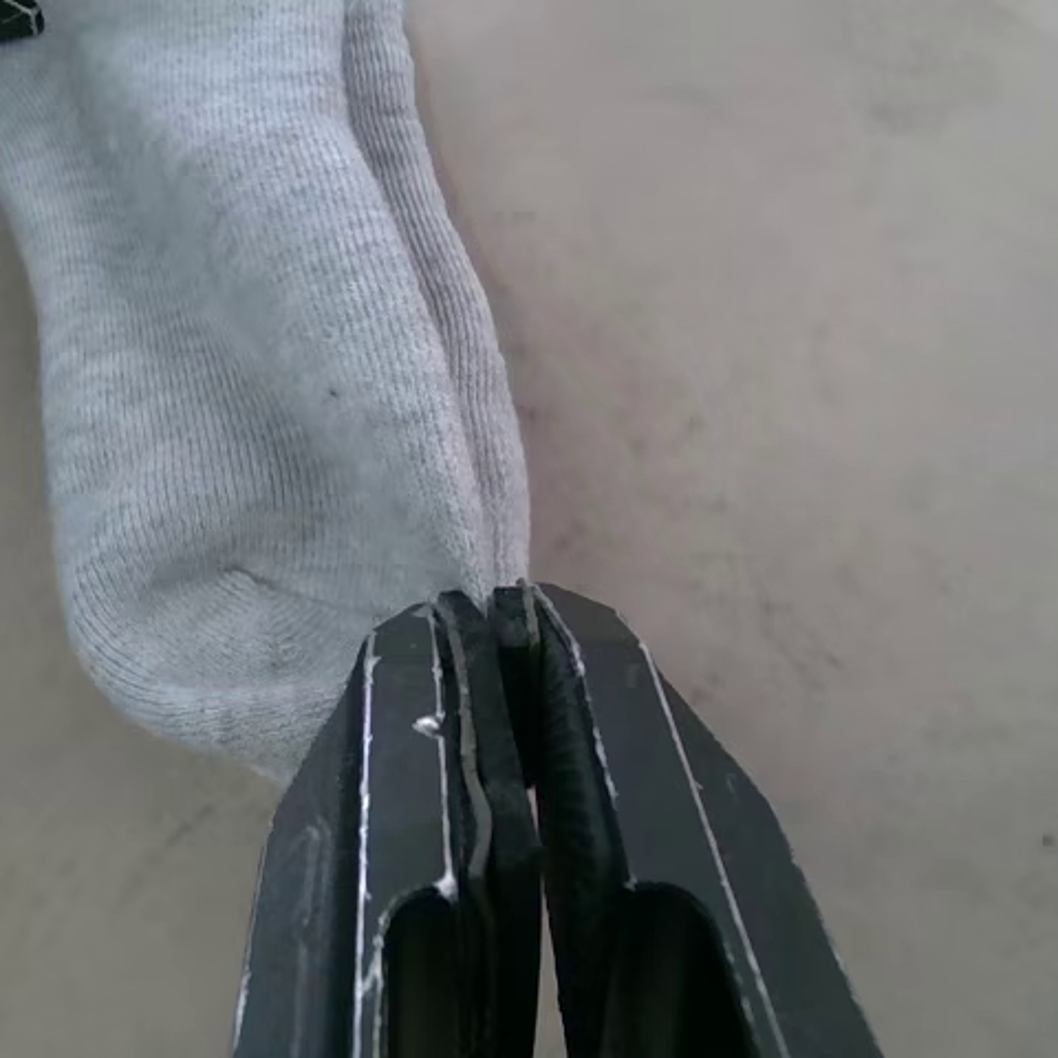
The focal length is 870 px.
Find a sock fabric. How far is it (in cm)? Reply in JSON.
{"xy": [283, 435], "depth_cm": 12.7}
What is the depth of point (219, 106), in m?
0.139
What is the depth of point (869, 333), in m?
0.125
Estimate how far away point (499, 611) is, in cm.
9.0
